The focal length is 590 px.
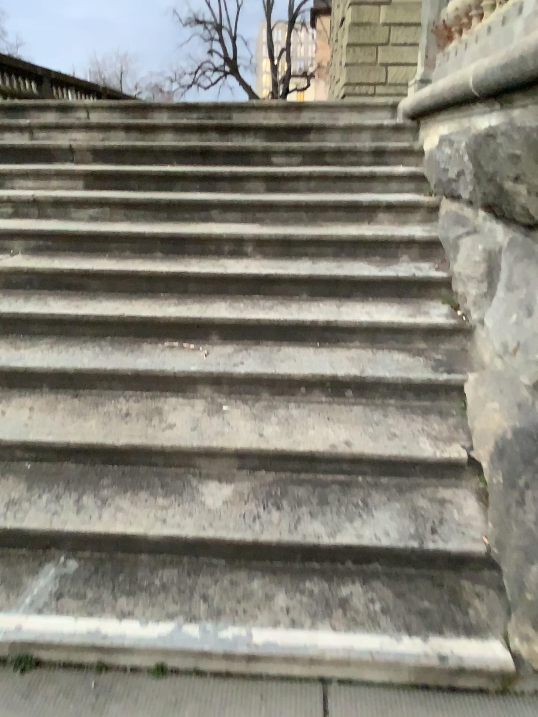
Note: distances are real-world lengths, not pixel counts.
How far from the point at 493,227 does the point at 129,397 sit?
163cm

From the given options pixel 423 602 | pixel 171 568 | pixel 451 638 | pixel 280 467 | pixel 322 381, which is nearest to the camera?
pixel 451 638

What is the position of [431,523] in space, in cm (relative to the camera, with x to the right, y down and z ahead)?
(55, 59, 201)

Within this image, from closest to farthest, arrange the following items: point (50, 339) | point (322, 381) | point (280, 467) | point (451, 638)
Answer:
point (451, 638), point (280, 467), point (322, 381), point (50, 339)

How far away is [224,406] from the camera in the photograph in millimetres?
2439

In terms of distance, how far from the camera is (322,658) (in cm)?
162

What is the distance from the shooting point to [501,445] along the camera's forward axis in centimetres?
193

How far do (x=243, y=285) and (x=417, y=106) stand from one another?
1.62m

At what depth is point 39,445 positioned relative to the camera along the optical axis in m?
2.23

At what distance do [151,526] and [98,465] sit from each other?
1.36 feet

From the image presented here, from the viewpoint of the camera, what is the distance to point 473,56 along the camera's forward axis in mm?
3236

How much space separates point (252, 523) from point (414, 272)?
162 cm

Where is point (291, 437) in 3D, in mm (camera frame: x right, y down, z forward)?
(90, 330, 2266)

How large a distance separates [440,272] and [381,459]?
1.20m

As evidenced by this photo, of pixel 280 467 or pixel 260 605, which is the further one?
pixel 280 467

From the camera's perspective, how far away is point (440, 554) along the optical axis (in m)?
1.90

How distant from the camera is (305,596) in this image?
1844mm

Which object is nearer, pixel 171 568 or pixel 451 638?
pixel 451 638

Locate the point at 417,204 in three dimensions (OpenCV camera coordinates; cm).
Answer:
(91, -89, 359)

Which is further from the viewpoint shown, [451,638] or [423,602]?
[423,602]

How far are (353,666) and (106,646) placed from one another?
70 cm

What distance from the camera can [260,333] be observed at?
2.81 m

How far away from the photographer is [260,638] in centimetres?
167
